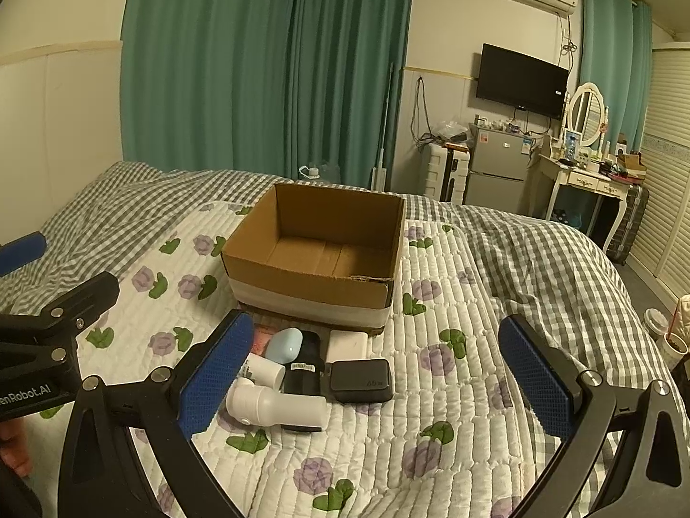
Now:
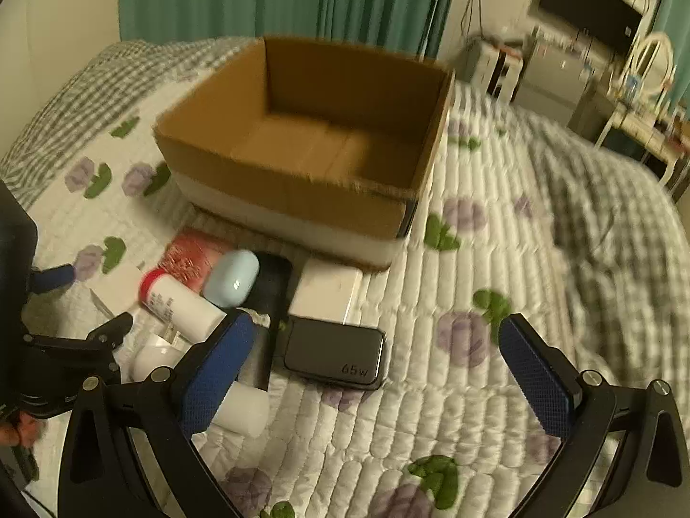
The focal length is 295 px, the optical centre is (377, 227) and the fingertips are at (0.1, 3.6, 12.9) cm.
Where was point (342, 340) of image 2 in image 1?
[363, 367]
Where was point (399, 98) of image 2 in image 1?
[371, 221]
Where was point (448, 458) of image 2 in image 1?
[443, 421]
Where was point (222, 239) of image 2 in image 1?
[267, 326]
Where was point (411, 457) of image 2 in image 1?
[420, 429]
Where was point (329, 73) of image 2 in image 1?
[322, 208]
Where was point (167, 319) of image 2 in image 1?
[249, 377]
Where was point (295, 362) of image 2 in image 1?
[337, 386]
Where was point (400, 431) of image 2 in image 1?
[410, 417]
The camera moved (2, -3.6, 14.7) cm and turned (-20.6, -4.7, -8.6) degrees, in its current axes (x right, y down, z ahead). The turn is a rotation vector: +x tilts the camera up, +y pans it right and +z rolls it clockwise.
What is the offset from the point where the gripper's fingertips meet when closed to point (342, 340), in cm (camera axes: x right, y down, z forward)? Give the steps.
Same point in image 1: (363, 367)
Lens distortion: too large to triangulate
Depth ≈ 18.4 cm
Right of the camera ≈ -2.3 cm
Down from the camera ≈ 7.4 cm
Offset = (right, down, depth) - fingertips = (-2.3, 7.4, 18.4) - (0.1, 3.6, 12.9) = (-2.4, 3.8, 5.5) cm
If I closed now, would that point be between the fingertips? no
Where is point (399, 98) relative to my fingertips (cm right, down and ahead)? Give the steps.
Same point in image 1: (371, 221)
Lens distortion: too large to triangulate
Depth ≈ 29.8 cm
Right of the camera ≈ 2.3 cm
Down from the camera ≈ -14.1 cm
Offset = (right, down, depth) - fingertips = (2.3, -14.1, 29.8) - (0.1, 3.6, 12.9) = (2.2, -17.7, 16.9) cm
If I closed now, would that point be between the fingertips? no
